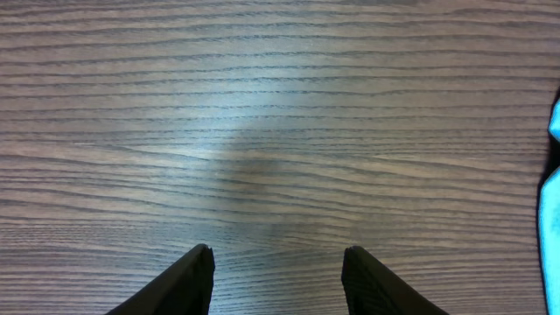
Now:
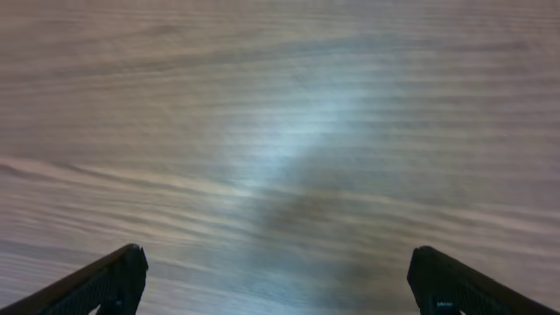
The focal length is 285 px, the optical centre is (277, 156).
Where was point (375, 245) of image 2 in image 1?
[287, 203]
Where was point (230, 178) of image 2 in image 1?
[126, 144]
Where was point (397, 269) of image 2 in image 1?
[309, 224]
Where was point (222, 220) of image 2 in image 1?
[120, 191]
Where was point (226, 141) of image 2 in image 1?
[117, 102]
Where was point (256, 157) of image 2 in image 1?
[155, 119]
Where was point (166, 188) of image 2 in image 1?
[46, 161]
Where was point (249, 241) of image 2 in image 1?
[154, 212]
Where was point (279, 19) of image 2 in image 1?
out of view
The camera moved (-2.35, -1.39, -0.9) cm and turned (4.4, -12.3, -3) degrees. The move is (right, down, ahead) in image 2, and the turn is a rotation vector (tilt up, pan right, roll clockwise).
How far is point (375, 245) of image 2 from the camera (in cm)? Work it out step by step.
Same point in image 1: (287, 203)
Lens distortion: small
With the camera's turn undone = (287, 203) rotated by (-4.4, 12.3, 3) degrees = (347, 230)
Disparity in x = 347 − 375 = -28 px
Pixels from centre = 347 − 277 = 70 px
Depth = (focal length × move right − pixels from centre × move ahead) / disparity = (285 × (-2.35) − 70 × (-0.9)) / (-28) = (-669.75 − (-63)) / (-28) = -606.75 / (-28) = 21.7 cm
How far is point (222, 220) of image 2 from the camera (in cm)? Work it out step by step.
Same point in image 1: (120, 191)
Lens distortion: small
With the camera's turn undone = (120, 191) rotated by (-4.4, 12.3, 3) degrees = (189, 203)
Disparity in x = 189 − 222 = -33 px
Pixels from centre = 189 − 277 = -88 px
Depth = (focal length × move right − pixels from centre × move ahead) / disparity = (285 × (-2.35) − (-88) × (-0.9)) / (-33) = (-669.75 − 79.2) / (-33) = -748.95 / (-33) = 22.7 cm
